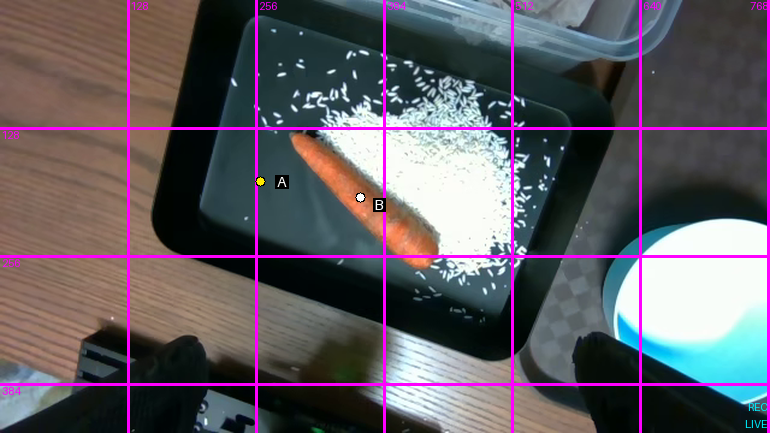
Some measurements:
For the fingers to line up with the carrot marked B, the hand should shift 1.9 centimeters left.
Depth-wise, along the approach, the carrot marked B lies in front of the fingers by 17.8 centimeters.
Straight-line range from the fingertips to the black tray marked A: 23.1 centimeters.
